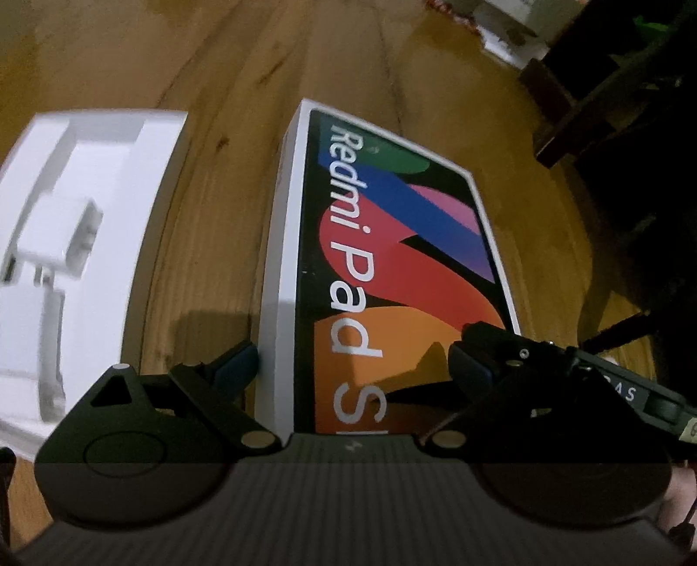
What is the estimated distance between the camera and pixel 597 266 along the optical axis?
387 mm

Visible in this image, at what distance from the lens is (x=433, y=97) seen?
40.9 cm

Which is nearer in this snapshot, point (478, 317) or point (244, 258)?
point (478, 317)

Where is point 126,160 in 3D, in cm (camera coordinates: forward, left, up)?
(18.2, 16.2, 8.1)

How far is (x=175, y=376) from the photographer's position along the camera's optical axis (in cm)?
8.5

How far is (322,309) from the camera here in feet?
0.471

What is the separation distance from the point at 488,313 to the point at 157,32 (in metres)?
0.519

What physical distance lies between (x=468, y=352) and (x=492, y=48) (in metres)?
0.921

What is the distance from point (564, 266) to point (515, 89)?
49.8 centimetres

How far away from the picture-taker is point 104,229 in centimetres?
15.9

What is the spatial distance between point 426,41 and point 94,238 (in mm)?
662

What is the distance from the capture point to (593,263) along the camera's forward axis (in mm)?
384

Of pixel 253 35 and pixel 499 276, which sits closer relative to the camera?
pixel 499 276

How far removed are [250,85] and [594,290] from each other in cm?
49.8

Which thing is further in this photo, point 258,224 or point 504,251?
point 504,251

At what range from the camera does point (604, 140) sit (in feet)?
1.473

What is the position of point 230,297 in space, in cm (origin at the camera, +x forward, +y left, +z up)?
(20.1, 8.0, -1.5)

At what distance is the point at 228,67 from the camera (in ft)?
0.984

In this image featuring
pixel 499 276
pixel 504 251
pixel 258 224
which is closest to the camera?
pixel 499 276

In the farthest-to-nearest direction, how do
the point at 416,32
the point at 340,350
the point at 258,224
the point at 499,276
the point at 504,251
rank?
the point at 416,32, the point at 504,251, the point at 258,224, the point at 499,276, the point at 340,350

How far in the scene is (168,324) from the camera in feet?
0.589

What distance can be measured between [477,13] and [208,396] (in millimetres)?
1307

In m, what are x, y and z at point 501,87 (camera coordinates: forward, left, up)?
(0.555, -0.315, 0.396)
